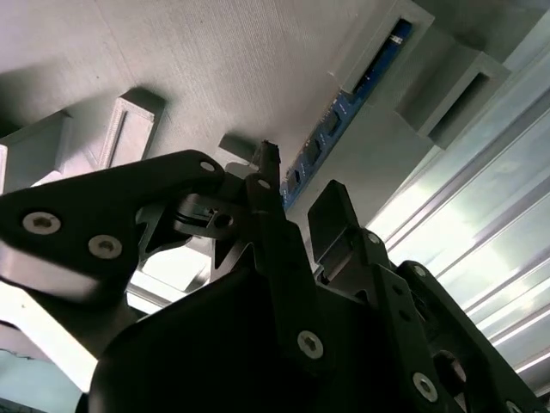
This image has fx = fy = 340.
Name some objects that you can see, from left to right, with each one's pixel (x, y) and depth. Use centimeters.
- gray plastic slot holder: [137, 114], 14.9 cm
- blue RAM module: [333, 123], 13.7 cm
- gray plastic slot holder: [376, 20], 12.1 cm
- gray plastic slot holder: [466, 79], 12.3 cm

